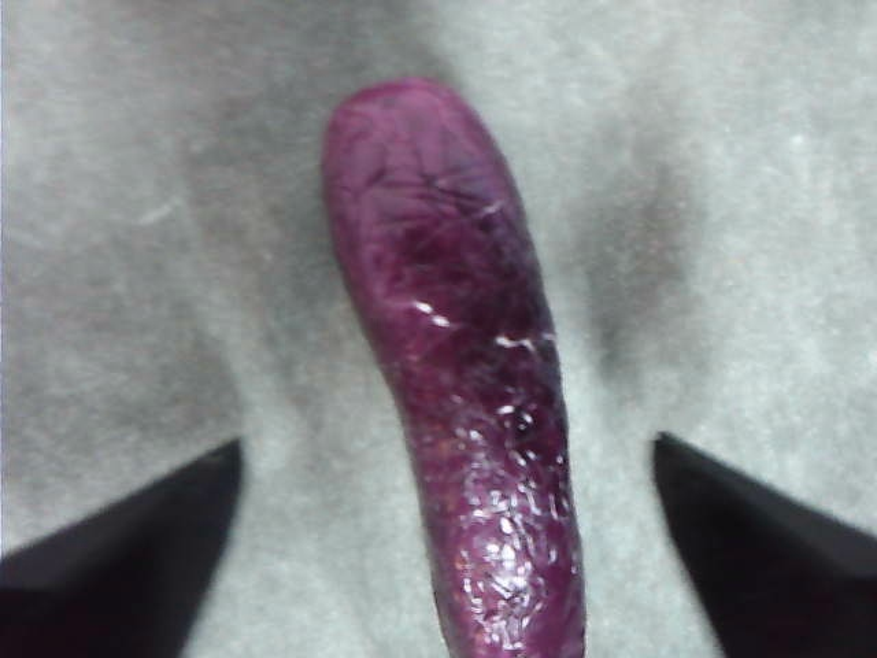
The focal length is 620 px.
### Could you estimate how far the purple vegetable is from the fingertips of the gripper? No need to be exact.
25 millimeters.

